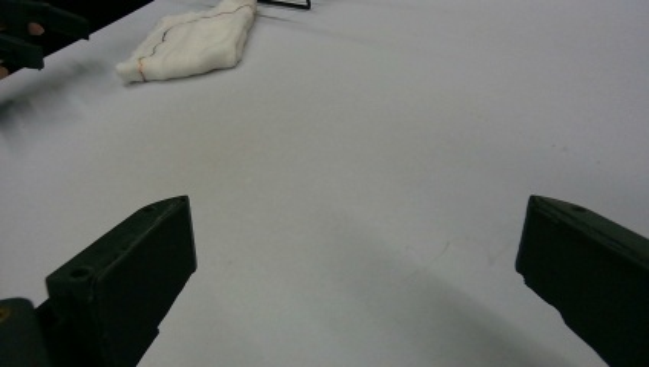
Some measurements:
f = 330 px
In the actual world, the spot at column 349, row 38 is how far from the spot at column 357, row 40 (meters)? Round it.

0.01 meters

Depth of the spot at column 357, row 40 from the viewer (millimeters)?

292 millimeters

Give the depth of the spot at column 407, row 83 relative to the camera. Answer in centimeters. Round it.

24 centimeters

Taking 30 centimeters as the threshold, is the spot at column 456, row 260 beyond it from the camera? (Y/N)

N

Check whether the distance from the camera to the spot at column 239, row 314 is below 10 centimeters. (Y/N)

N

